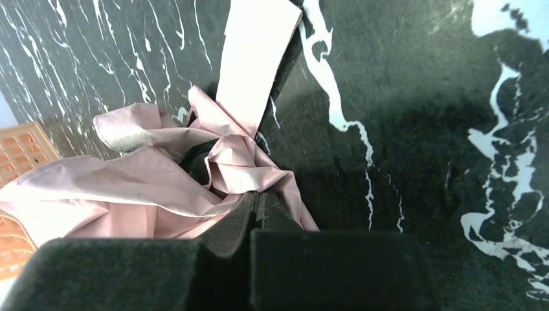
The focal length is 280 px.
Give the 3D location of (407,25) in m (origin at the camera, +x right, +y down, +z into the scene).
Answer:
(0.039, -0.039, 0.082)

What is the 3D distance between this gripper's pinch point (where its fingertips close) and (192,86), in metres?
0.072

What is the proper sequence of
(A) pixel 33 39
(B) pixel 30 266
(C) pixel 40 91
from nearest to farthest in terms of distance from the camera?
(B) pixel 30 266
(A) pixel 33 39
(C) pixel 40 91

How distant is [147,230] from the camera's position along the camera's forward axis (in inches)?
5.49

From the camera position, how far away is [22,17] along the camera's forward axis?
1.040 ft

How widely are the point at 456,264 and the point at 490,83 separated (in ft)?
0.211

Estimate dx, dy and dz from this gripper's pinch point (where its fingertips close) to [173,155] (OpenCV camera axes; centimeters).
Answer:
(-5.3, -2.0, 1.8)

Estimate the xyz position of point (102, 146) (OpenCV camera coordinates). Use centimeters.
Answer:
(-19.2, -1.4, 31.0)

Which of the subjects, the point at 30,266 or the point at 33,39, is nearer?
the point at 30,266

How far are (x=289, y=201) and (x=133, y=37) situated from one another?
149mm

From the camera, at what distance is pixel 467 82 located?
0.078m

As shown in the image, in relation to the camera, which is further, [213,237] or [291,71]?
[291,71]

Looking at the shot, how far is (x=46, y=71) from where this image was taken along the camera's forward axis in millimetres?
341

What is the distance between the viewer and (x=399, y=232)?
0.363ft

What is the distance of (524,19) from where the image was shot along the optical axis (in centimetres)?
6.7

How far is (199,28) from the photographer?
0.140 m

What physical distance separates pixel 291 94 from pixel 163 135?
0.077 metres

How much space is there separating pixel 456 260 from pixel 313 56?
9.1 cm

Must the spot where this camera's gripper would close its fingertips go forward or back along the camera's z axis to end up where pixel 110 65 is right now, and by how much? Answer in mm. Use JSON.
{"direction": "forward", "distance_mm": 71}

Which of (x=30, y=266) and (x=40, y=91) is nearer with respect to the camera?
(x=30, y=266)

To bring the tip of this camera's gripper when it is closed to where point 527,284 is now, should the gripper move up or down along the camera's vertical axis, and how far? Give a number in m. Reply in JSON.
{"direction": "down", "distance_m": 0.022}

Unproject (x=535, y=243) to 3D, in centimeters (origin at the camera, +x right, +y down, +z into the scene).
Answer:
(7.7, 2.5, 8.2)

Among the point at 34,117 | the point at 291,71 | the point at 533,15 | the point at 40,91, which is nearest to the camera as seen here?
the point at 533,15

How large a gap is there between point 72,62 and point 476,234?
0.342 metres

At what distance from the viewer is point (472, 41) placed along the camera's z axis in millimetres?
74

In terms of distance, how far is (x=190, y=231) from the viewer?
0.148 metres

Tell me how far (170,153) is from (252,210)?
0.271 feet
